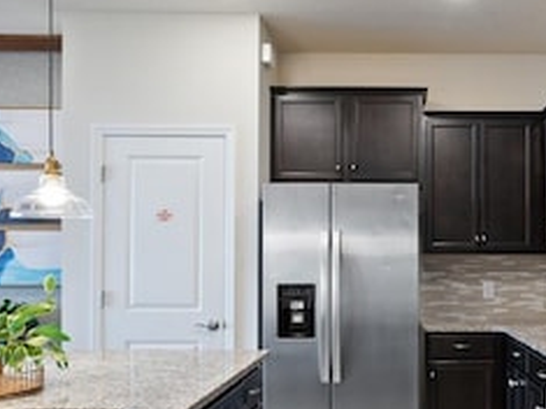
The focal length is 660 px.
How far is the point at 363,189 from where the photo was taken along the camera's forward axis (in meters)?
3.99

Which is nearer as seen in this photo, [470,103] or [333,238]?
[333,238]

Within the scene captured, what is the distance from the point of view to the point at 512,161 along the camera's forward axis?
437 centimetres

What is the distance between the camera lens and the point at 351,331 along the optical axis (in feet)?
12.9

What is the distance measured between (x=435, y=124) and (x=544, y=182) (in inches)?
33.3

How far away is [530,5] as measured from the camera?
3771 mm

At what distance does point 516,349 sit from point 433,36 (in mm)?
2127

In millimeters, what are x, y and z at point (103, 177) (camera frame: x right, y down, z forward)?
(-964, -140, 4324)

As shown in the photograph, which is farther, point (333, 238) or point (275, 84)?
point (275, 84)

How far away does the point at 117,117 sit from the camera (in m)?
4.35

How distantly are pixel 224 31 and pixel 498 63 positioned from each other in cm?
194

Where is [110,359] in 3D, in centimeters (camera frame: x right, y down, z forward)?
(-63, 63, 283)

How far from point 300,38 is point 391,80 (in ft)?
2.31

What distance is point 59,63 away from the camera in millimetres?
5390

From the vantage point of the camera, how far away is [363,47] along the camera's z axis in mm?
4692

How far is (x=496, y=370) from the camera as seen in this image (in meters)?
3.91

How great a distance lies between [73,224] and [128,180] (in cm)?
43

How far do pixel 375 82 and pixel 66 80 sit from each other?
198 centimetres

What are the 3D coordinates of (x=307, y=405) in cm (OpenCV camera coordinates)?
(23, 122, 396)

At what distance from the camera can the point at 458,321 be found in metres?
4.47
